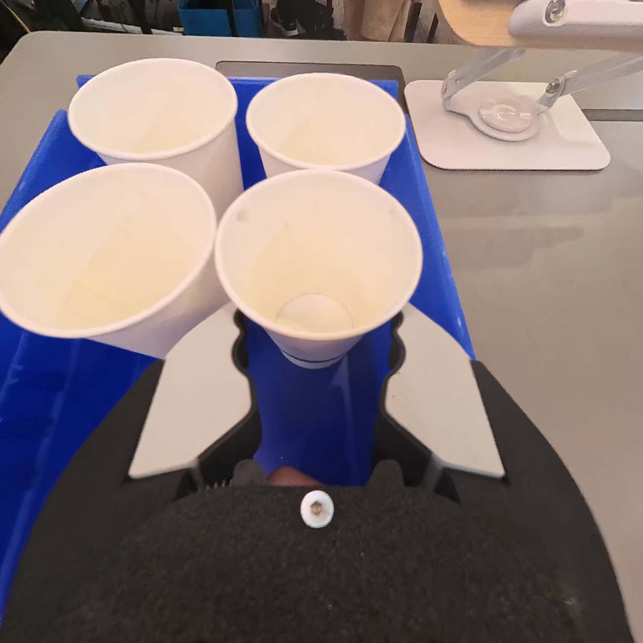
Measure the straight-line distance from the spot at [251, 92] to the spot at [227, 352]. [mm] Format: JSON
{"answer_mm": 196}

Let me check the distance from the spot at [488, 79] to the spot at [621, 205]. [mm] Format: JSON
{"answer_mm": 246}

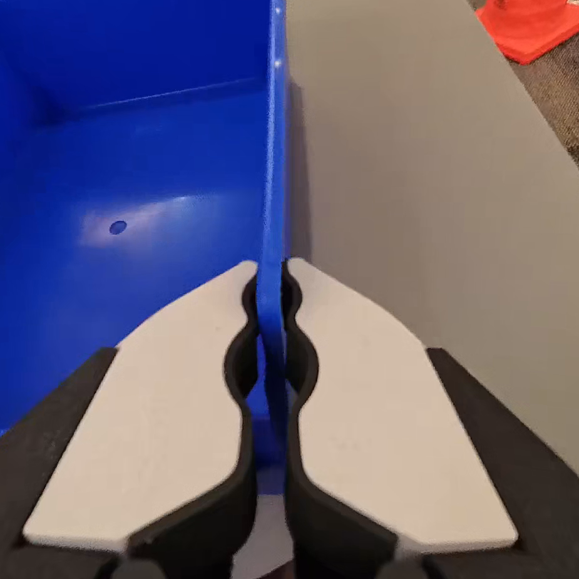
Measure the straight-line distance from the spot at [178, 490] to the spot at [539, 89]. [mm] Format: JSON
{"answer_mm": 1638}

Let me check the distance from the spot at [35, 445] to the spot at [141, 490]. [mm] Format: JSON
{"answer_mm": 19}

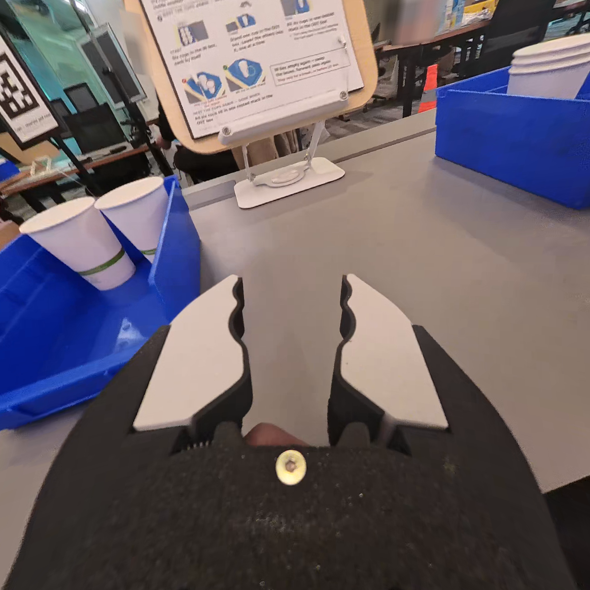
Measure the straight-line distance from the spot at [409, 80] to the spot at [201, 301]. [mm] Format: JSON
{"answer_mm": 3290}

Let me check the distance from the spot at [113, 371] to the spot at [14, 387]. [mm] Format: JSON
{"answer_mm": 148}

